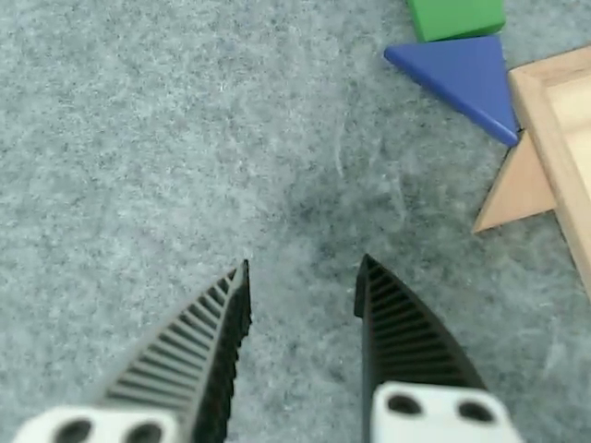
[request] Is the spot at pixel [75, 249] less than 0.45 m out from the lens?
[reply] yes
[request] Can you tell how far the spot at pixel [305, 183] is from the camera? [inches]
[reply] 7.3 in
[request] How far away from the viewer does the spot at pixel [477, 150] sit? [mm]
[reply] 183 mm
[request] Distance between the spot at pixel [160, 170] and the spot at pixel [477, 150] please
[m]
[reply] 0.142 m
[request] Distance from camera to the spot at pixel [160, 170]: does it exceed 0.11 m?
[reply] yes
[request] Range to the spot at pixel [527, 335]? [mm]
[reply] 172 mm
